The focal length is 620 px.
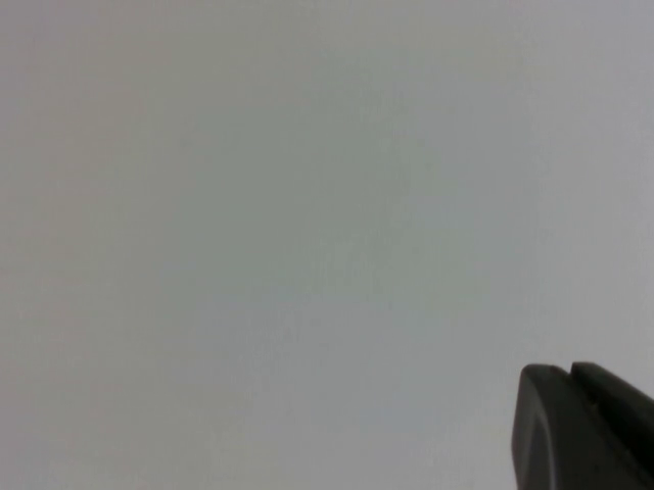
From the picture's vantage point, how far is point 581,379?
0.10m

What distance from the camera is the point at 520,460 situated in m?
0.11

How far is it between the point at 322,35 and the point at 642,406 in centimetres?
40.2

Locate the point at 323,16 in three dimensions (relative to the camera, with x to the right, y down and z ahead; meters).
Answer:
(0.000, -0.170, 0.445)

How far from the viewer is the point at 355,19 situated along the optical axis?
1.458 feet

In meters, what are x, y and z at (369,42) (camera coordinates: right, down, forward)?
(0.033, -0.152, 0.447)

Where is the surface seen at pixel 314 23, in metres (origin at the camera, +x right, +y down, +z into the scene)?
(-0.006, -0.166, 0.447)

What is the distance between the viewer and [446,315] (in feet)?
1.55

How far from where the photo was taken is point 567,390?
0.10m

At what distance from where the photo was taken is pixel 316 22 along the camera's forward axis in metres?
0.45

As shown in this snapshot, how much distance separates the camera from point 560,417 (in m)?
0.09

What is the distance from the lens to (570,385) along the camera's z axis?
0.327 feet

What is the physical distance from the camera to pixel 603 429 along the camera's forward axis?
3.40 inches
